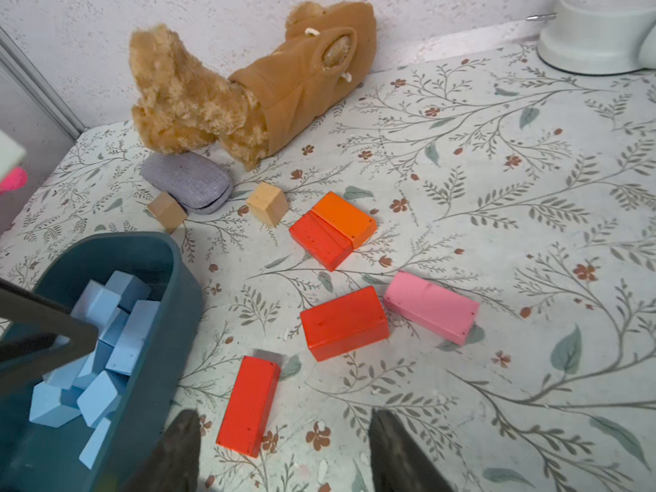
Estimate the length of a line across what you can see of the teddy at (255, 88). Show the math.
Actual span ≈ 28.7 cm
Edge pixels: (132, 108), (368, 71)
Span in pixels = √((368 - 132)² + (108 - 71)²) = 239 px
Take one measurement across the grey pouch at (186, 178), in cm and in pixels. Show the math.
Actual span ≈ 5.8 cm
Edge pixels: (173, 196), (203, 157)
Span in pixels = √((203 - 173)² + (196 - 157)²) = 49 px
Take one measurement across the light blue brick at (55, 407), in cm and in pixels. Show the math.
Actual span ≈ 3.5 cm
Edge pixels: (52, 427), (59, 388)
Span in pixels = √((59 - 52)² + (427 - 388)²) = 40 px
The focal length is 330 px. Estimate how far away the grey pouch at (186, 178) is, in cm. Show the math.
Distance from the camera = focal length · actual span / span in pixels = 330 · 5.8 / 49 = 39.1 cm
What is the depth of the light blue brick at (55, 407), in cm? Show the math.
Distance from the camera = focal length · actual span / span in pixels = 330 · 3.5 / 40 = 28.9 cm
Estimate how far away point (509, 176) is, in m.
0.294
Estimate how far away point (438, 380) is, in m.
0.223
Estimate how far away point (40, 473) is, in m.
0.274
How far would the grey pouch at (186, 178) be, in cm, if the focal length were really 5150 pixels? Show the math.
Distance from the camera = focal length · actual span / span in pixels = 5150 · 5.8 / 49 = 609.6 cm
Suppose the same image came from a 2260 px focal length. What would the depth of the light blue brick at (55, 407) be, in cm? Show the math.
Distance from the camera = focal length · actual span / span in pixels = 2260 · 3.5 / 40 = 197.8 cm
